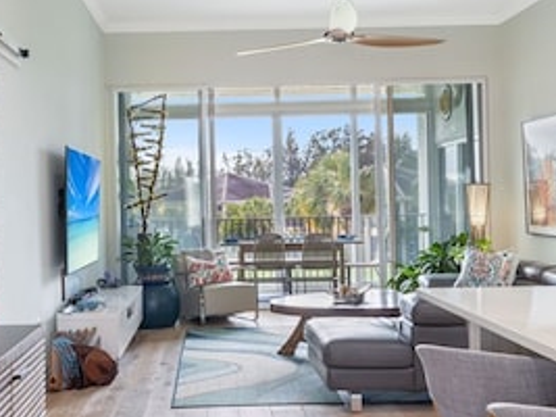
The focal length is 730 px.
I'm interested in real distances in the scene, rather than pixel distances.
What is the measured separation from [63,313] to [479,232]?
4.20 meters

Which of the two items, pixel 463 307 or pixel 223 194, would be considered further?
pixel 223 194

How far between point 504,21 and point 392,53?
3.66 ft

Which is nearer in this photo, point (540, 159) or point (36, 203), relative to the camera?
point (36, 203)

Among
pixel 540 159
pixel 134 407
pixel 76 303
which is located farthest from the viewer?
pixel 540 159

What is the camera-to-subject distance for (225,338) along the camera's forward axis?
6.34 metres

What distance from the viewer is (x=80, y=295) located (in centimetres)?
539

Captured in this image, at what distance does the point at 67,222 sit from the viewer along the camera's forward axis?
4702 mm

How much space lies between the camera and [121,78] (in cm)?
714

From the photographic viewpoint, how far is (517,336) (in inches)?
73.8

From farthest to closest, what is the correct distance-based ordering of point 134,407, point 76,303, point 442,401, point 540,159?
point 540,159
point 76,303
point 134,407
point 442,401

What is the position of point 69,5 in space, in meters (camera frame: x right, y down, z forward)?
(-1.59, -1.55, 5.42)

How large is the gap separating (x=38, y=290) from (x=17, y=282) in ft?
1.50

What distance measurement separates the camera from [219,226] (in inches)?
307

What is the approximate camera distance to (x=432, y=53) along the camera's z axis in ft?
24.6

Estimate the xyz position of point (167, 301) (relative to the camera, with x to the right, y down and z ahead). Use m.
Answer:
(-1.06, 0.88, 6.87)

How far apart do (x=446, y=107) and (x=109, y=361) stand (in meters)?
4.76

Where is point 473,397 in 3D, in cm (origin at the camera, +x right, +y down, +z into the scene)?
(48, 47, 189)

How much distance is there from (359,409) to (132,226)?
3876mm

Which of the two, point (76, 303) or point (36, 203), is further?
point (76, 303)

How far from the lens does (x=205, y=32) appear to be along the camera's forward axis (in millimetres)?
7233

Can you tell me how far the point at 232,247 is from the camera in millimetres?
7871

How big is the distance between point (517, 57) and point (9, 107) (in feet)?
16.8
